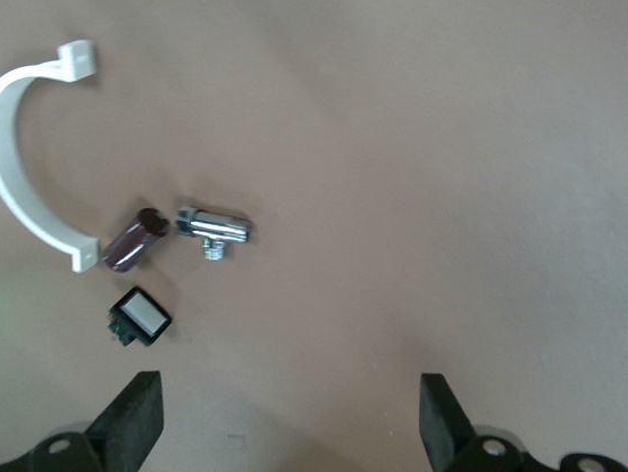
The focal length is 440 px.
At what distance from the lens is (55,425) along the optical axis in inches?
22.14

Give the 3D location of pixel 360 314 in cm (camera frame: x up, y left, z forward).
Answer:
(-6.7, -4.0, 37.8)

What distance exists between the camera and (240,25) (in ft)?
0.977

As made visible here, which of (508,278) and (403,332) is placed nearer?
(508,278)

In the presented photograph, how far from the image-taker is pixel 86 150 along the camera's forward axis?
0.371 meters

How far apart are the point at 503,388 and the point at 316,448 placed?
0.207m

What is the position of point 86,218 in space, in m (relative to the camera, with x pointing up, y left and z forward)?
(0.016, 0.208, 0.403)

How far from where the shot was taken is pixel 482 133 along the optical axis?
0.956 feet

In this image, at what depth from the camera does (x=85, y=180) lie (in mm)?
385

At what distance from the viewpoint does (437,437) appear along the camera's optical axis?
0.412 feet

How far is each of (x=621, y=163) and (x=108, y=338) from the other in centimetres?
48.2

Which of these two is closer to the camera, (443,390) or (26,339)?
(443,390)

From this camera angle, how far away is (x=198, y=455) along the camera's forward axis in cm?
51.9

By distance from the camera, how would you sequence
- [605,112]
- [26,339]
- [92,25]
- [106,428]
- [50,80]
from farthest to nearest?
[26,339] → [50,80] → [92,25] → [605,112] → [106,428]

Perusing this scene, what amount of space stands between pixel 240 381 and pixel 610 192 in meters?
0.362

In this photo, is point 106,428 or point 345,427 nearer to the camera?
point 106,428

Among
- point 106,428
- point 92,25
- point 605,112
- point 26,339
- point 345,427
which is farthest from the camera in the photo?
point 26,339

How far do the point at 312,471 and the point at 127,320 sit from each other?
261 millimetres

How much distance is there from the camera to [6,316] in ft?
1.612

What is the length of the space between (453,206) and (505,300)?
0.293 ft

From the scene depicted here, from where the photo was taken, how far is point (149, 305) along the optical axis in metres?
0.420

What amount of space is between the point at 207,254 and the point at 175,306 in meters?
0.091

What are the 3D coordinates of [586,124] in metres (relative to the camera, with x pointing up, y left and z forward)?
(0.071, -0.173, 0.274)
